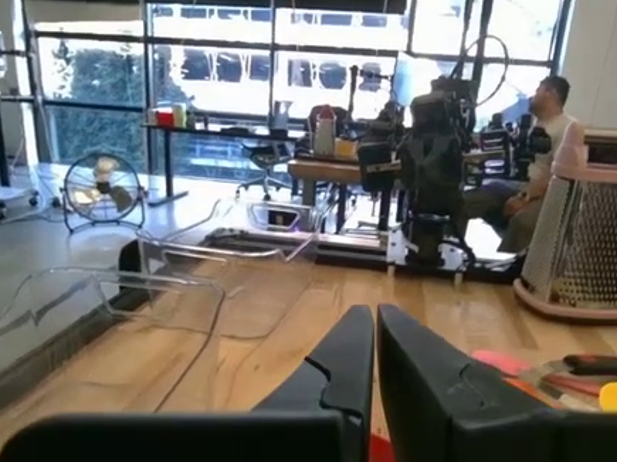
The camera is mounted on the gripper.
Checking: how far is the surface at <517, 274> from my camera right now? (in metres)
Approximately 0.73 metres.
Checking: how far is the surface at <430, 149> from my camera right now? (in metres)
Approximately 0.56 metres.
Checking: how far is the surface at <529, 61> from my camera right now? (in metres)
Approximately 4.00 metres.
Checking: how far is the surface at <572, 160> from my camera right now? (in metres)
Approximately 0.57 metres.
Checking: how far is the surface at <319, 20> from my camera right now? (in metres)
Approximately 4.24 metres.
Checking: how far is the surface at <450, 36> from my camera right now? (in metres)
Approximately 3.93 metres.
